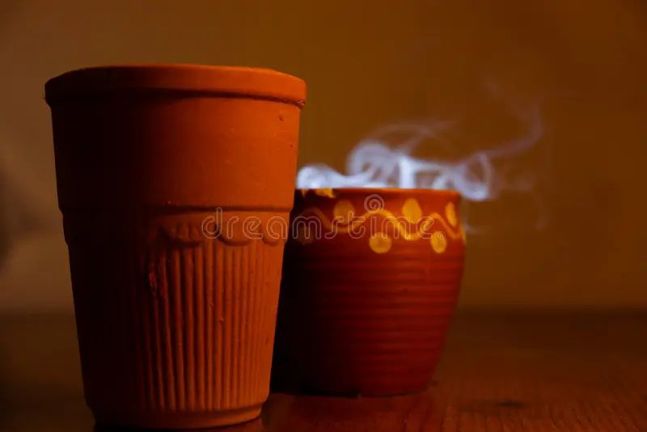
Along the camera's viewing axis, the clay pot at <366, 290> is 477mm out.
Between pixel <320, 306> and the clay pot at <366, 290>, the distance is 17mm.
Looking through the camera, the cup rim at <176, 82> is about 410mm away.
